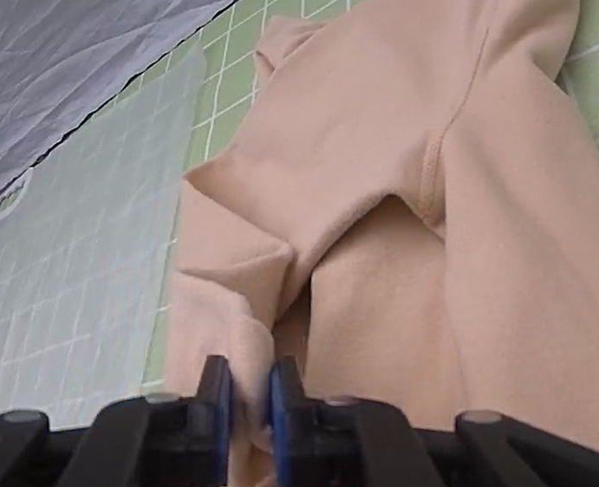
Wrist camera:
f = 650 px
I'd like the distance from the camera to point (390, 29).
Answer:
27.5 centimetres
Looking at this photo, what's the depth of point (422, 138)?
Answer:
22.8 centimetres
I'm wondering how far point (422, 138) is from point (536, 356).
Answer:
9.5 centimetres
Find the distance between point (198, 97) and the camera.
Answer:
45.4 centimetres
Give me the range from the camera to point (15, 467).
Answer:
7.3 centimetres
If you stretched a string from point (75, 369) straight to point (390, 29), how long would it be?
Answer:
28.4 centimetres
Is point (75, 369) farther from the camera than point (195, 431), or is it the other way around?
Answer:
point (75, 369)
